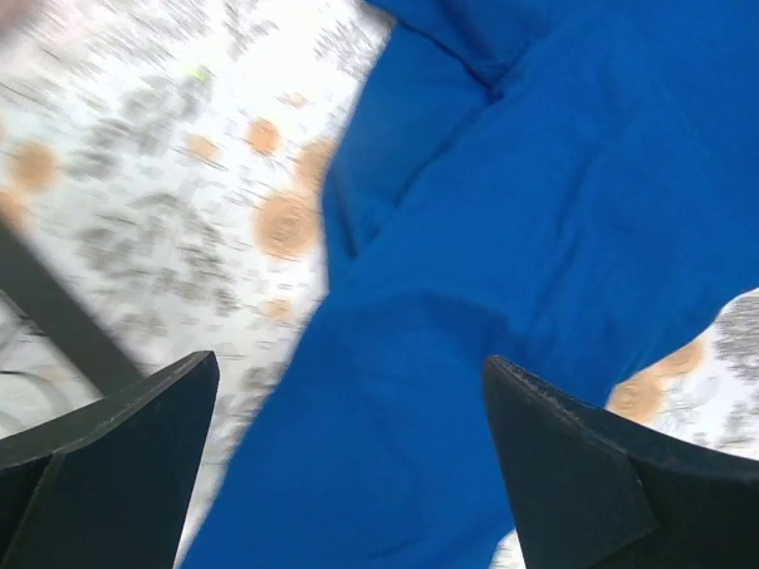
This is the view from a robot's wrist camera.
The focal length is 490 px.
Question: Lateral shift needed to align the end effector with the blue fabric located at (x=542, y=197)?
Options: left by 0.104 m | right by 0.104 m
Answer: right by 0.104 m

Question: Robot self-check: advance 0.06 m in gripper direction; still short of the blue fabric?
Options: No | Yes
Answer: Yes

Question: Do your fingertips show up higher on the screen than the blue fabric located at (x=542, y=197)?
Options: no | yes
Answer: no

